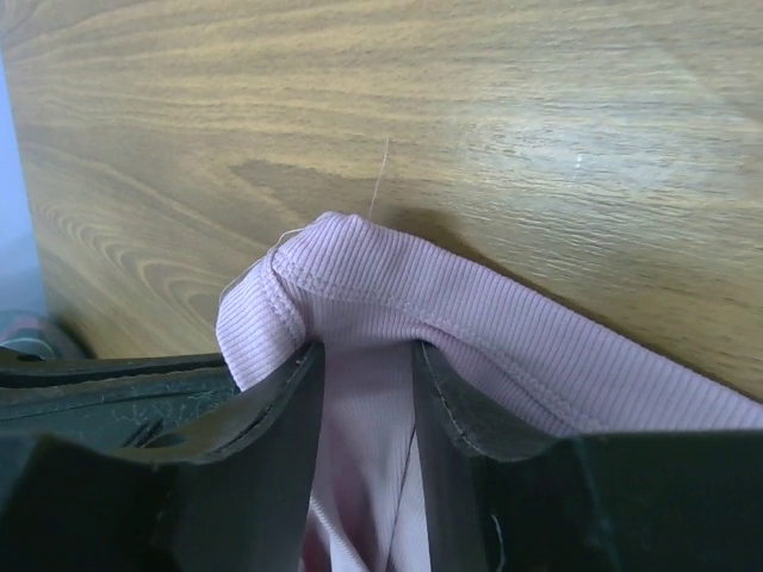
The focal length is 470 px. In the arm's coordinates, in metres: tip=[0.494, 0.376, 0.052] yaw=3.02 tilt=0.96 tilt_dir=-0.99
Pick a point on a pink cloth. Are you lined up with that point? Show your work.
Pink cloth: at (353, 285)
Spot straight below the gripper: (367, 350)
Offset right in the image ≈ 0.009 m, ignoring height (the point only appears left of the landing spot because of the viewpoint)
Offset up in the image ≈ 0.024 m
Image right, in the arm's axes = (cos(yaw), sin(yaw)) = (cos(3.02), sin(3.02)) = (-0.993, 0.121)
Image up, in the arm's axes = (-sin(yaw), cos(yaw)) = (-0.121, -0.993)
Move = offset right × image right + offset up × image up = 0.009 × (-0.993, 0.121) + 0.024 × (-0.121, -0.993) = (-0.012, -0.023) m
Goal = tip + move = (0.494, 0.376) + (-0.012, -0.023) = (0.482, 0.353) m
Distance to move = √((-0.012)² + (-0.023)²) = 0.026 m
Lined up (within 0.02 m)? 0.026 ≥ 0.02, so no
